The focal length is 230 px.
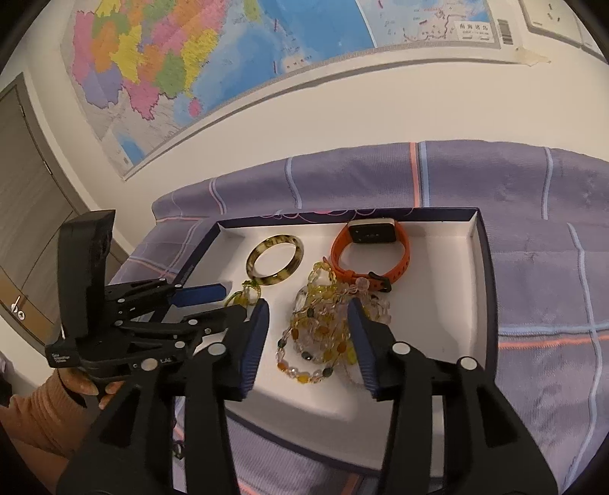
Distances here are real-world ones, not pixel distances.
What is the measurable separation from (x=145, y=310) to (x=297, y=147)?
266 mm

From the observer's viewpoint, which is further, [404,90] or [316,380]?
[404,90]

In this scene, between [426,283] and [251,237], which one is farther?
[251,237]

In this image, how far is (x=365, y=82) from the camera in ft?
0.651

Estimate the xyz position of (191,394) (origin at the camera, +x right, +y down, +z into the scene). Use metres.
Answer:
(-0.034, 0.044, 0.053)

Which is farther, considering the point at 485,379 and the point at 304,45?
the point at 304,45

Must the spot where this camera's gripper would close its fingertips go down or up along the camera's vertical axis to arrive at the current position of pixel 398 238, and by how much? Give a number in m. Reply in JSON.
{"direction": "up", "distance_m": 0.042}

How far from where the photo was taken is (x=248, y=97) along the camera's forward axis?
0.847 ft

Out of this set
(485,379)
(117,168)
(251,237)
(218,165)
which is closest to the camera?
(485,379)

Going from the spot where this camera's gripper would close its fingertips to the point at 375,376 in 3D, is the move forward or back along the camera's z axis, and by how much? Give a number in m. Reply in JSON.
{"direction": "back", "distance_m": 0.060}

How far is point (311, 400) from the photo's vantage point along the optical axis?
0.436ft

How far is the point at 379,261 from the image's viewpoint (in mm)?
190

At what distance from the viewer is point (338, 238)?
7.96 inches

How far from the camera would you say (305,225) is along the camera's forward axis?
0.238 meters

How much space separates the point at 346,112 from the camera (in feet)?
0.776

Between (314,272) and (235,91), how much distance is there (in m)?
0.259

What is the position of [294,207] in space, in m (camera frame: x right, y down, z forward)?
(-0.019, -0.056, 0.342)

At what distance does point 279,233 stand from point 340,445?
21.3cm

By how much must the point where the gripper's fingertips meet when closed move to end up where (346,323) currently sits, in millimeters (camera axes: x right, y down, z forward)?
(25, 15, 18)

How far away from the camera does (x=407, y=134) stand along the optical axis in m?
0.225

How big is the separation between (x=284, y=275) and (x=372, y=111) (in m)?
0.201

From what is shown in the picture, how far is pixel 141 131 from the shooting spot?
37.5cm

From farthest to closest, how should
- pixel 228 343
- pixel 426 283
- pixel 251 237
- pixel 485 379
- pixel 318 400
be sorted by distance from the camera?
1. pixel 251 237
2. pixel 426 283
3. pixel 318 400
4. pixel 228 343
5. pixel 485 379

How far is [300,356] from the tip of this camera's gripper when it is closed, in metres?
0.055

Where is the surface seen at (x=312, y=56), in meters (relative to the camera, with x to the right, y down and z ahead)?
(0.006, -0.204, 0.192)

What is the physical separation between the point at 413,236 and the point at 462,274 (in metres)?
0.057

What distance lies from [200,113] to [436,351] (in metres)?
0.415
